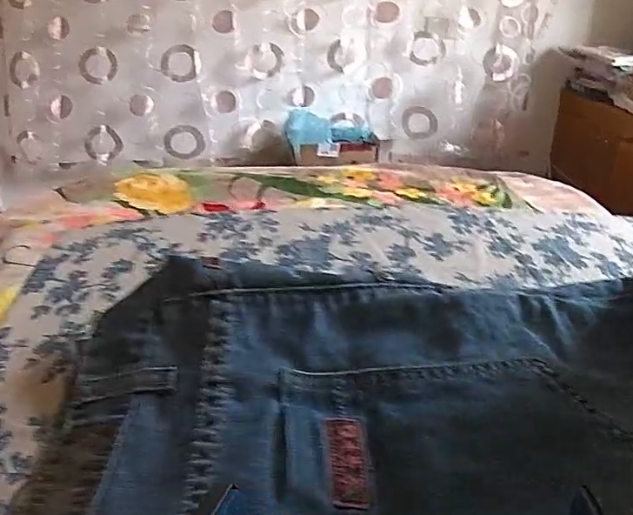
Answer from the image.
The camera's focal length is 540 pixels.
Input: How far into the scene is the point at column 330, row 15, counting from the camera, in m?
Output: 1.953
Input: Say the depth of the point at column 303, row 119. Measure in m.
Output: 2.051
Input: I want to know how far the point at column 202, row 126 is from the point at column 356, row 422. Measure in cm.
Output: 196.1
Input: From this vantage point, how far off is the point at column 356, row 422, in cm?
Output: 23.4
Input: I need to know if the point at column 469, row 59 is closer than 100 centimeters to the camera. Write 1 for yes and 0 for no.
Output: 0
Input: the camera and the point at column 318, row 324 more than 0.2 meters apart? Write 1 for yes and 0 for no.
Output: 1
